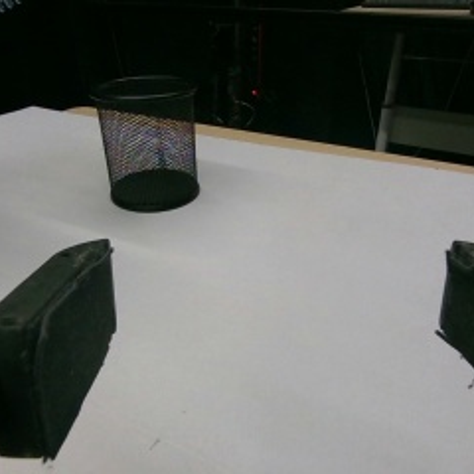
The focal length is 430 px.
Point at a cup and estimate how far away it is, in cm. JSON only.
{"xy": [149, 143], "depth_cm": 34.5}
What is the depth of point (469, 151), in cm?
159.4
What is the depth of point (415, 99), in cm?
214.7
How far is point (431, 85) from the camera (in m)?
2.089
